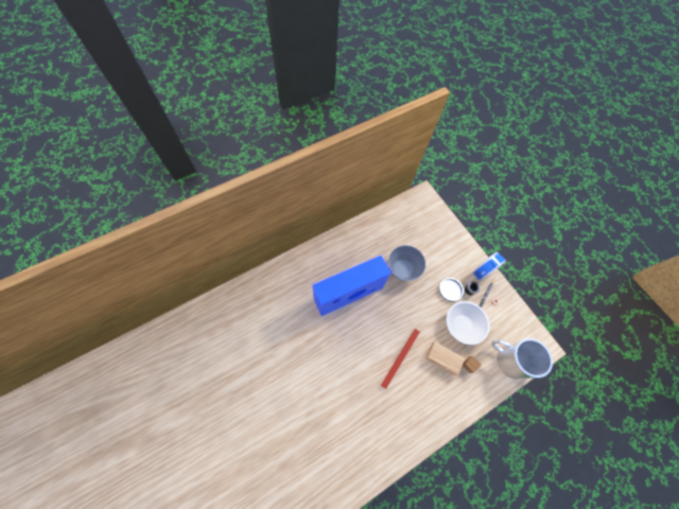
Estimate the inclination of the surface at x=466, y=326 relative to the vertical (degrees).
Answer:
89°
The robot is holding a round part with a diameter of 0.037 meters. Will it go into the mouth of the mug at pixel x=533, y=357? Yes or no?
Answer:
yes
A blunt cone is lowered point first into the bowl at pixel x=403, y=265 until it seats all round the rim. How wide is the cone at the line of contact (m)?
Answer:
0.097 meters
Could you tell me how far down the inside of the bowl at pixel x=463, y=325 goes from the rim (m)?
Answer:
0.034 meters
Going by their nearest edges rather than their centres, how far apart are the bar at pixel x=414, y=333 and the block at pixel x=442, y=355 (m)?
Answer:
0.040 meters
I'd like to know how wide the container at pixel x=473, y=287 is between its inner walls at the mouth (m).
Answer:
0.023 meters
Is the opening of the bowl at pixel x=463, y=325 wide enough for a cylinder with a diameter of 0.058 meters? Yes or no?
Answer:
yes
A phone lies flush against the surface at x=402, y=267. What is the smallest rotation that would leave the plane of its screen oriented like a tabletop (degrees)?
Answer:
0°
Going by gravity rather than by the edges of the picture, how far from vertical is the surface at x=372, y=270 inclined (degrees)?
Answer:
90°
